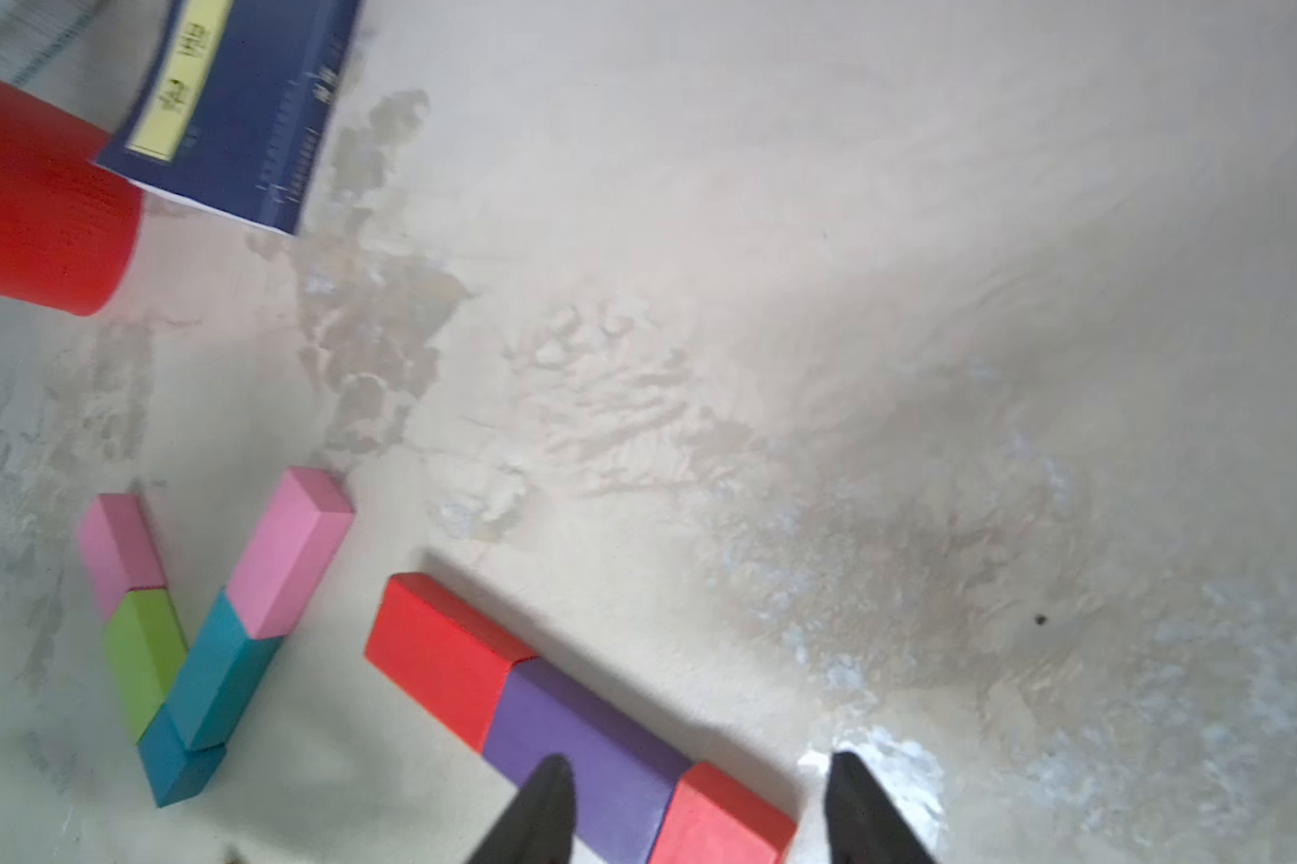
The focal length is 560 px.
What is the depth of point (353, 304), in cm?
24.3
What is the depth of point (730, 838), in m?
0.141
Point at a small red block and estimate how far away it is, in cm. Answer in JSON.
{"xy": [723, 841], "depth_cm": 14.1}
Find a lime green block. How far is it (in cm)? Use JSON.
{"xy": [146, 651], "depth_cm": 25.9}
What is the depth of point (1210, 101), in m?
0.126
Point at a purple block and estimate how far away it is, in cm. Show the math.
Position in the image: (551, 717)
Edge pixels: (497, 707), (662, 822)
Span in pixels = √((662 − 497)² + (822 − 707)²) = 201 px
Actual span ≈ 6.0 cm
Depth = focal length × actual span / span in pixels = 560 × 6.0 / 201 = 16.7 cm
